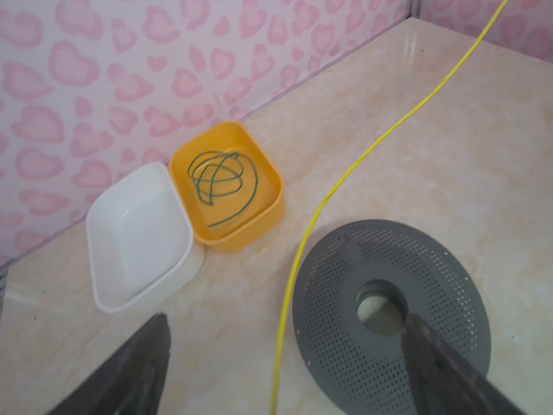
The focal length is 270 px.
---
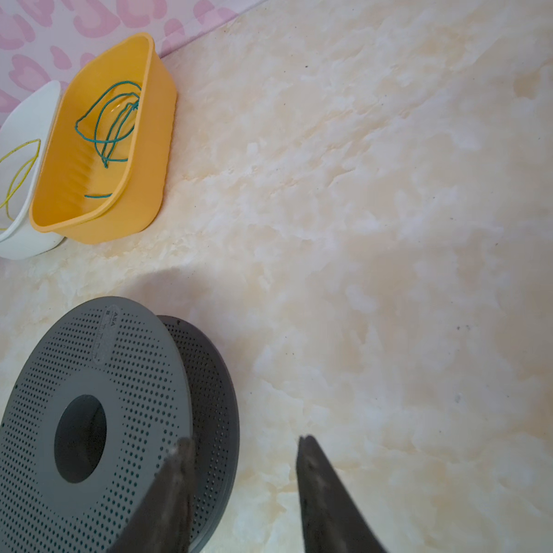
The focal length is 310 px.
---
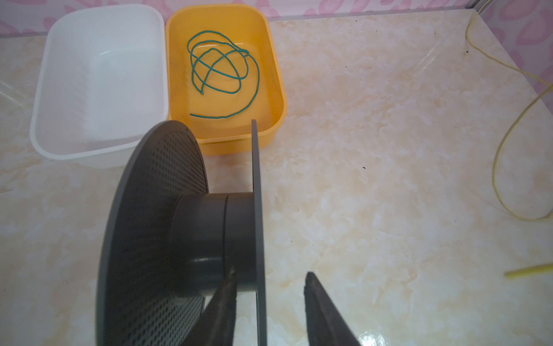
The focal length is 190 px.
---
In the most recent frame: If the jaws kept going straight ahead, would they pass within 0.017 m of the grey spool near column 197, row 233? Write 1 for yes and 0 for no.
0
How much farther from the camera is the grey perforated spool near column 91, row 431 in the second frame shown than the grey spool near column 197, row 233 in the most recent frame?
0.149 m.
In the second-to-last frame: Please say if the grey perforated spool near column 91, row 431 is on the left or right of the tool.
Left.
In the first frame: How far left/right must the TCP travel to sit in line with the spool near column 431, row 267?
0.171 m to the right.
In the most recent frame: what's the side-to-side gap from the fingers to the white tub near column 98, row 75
0.295 m to the left.
